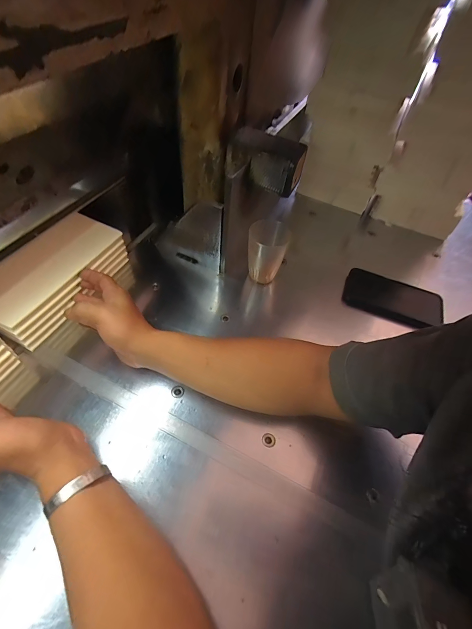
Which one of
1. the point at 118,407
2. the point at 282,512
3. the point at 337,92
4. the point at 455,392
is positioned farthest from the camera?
the point at 337,92

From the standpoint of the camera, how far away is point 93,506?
11.07 inches

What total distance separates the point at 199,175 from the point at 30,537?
1.637 ft

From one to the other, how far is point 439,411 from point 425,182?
50.0 centimetres

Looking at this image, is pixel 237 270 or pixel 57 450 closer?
pixel 57 450

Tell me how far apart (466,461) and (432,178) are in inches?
20.88

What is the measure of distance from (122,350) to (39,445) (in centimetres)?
13.0

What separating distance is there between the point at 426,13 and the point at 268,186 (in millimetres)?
333

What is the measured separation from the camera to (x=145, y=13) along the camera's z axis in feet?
0.77

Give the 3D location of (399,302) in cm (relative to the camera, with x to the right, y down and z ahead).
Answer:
(26.9, -2.0, 50.4)

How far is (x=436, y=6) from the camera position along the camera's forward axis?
16.74 inches

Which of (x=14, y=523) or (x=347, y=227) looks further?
(x=347, y=227)

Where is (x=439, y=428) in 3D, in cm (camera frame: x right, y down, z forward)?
(15.6, 8.8, 23.4)

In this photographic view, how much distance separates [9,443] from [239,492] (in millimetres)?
241

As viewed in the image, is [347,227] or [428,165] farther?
[347,227]

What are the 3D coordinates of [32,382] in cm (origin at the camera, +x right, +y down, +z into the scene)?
(-30.3, 10.1, 45.6)

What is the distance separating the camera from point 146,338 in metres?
0.38

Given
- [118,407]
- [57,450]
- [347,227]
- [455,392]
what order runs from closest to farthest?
[455,392] < [57,450] < [118,407] < [347,227]

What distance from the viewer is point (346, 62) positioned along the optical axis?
0.57m

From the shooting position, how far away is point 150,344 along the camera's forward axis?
1.235 feet

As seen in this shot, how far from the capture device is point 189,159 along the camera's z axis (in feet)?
1.51

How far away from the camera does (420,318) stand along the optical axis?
0.49 meters

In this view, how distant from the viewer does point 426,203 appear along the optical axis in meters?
0.59
